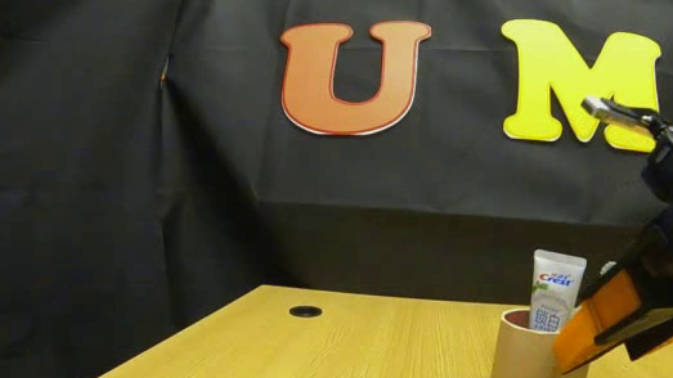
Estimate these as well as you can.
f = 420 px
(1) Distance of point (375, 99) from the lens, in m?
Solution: 0.750 meters, roughly.
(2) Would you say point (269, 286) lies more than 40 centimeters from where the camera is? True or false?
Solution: True
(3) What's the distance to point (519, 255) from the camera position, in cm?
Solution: Approximately 66.5 centimeters.
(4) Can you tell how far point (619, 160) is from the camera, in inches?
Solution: Depth: 25.1 inches.
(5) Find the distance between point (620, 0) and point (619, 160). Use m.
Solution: Close to 0.434 meters.
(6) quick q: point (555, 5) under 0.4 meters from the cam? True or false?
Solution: False
